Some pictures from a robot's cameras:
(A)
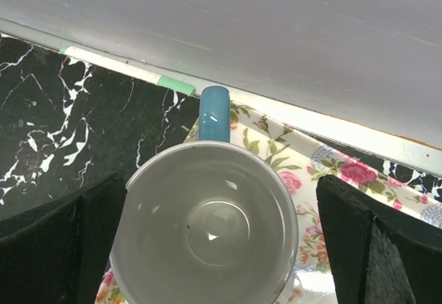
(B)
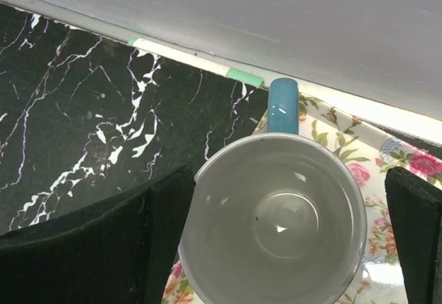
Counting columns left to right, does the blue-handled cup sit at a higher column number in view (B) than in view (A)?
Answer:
Yes
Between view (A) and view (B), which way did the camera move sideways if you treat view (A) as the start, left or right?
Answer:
Left
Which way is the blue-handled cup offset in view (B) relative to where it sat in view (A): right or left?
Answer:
Right
